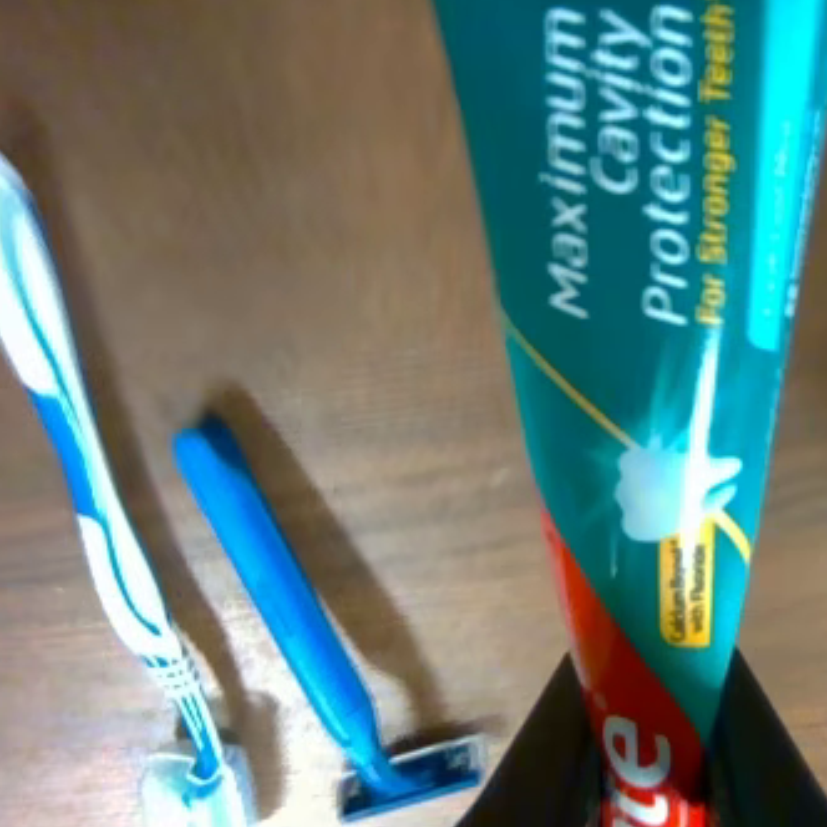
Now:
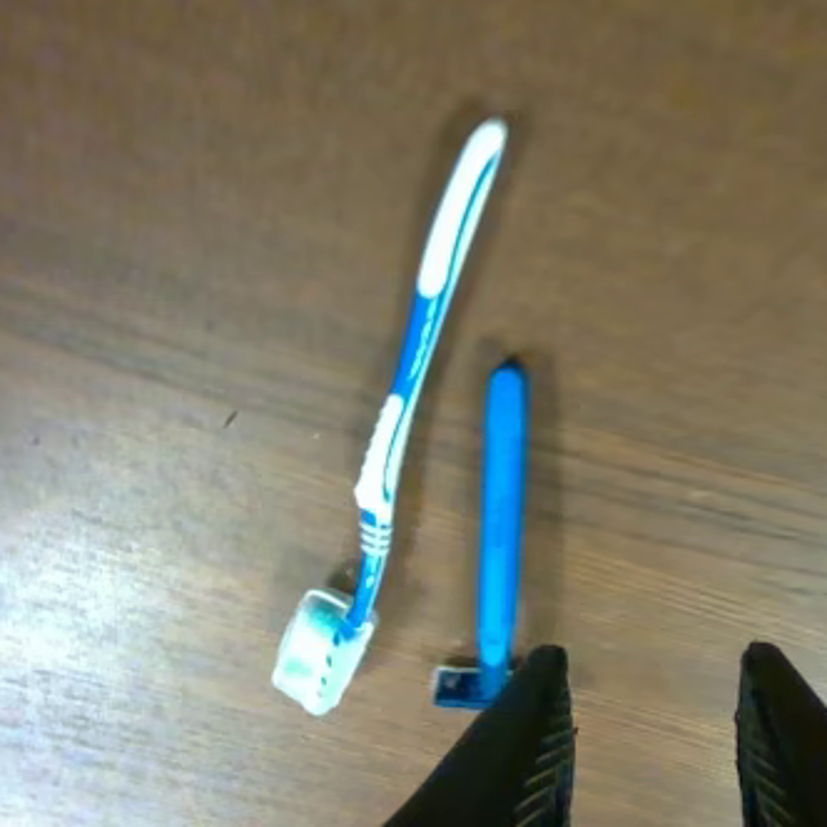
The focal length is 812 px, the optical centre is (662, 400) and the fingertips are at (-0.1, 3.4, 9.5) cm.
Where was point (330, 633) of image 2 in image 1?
[179, 798]
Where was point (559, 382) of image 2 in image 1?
[266, 415]
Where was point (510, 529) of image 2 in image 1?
[296, 609]
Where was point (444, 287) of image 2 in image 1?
[58, 374]
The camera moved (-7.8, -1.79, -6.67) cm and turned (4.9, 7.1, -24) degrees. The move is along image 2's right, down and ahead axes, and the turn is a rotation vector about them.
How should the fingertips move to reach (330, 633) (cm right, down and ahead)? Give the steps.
Match in image 1: (179, 798)
Lens distortion: small
Corrected for the turn = (179, 798) rotated by (-4.9, -7.1, 24) degrees = (-148, 641)
Parallax in x = -148 − 330 = -478 px
Pixels from centre = -148 − 662 = -810 px
Depth = (focal length × move right − pixels from centre × move ahead) ÷ parallax = (812 × (-7.8) − (-810) × (-6.67)) ÷ (-478) = (-6333.6 − 5402.7) ÷ (-478) = -11736.3 ÷ (-478) = 24.6 cm
Right of the camera = (x − centre x) × depth ÷ focal length = (330 − 662) × 24.6 ÷ 812 = -10.1 cm
Down from the camera = (y − centre y) × depth ÷ focal length = (633 − 400) × 24.6 ÷ 812 = 7.1 cm
Offset = (right, down, depth) − fingertips = (-10.1, 7.1, 24.6) − (-0.1, 3.4, 9.5) = (-10.0, 3.7, 15.1) cm
If I closed now, would that point be between the fingertips? no
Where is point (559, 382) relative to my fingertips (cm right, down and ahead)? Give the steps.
Match in image 1: (266, 415)
Lens distortion: small
Corrected for the turn = (266, 415) rotated by (-4.9, -7.1, 24) degrees = (153, 291)
Parallax in x = 153 − 559 = -406 px
Pixels from centre = 153 − 662 = -509 px
Depth = (focal length × move right − pixels from centre × move ahead) ÷ parallax = (812 × (-7.8) − (-509) × (-6.67)) ÷ (-406) = (-6333.6 − 3395.03) ÷ (-406) = -9728.63 ÷ (-406) = 24.0 cm
Right of the camera = (x − centre x) × depth ÷ focal length = (559 − 662) × 24.0 ÷ 812 = -3.0 cm
Down from the camera = (y − centre y) × depth ÷ focal length = (382 − 400) × 24.0 ÷ 812 = -0.5 cm
Offset = (right, down, depth) − fingertips = (-3.0, -0.5, 24.0) − (-0.1, 3.4, 9.5) = (-2.9, -3.9, 14.5) cm
If I closed now, would that point be between the fingertips? no
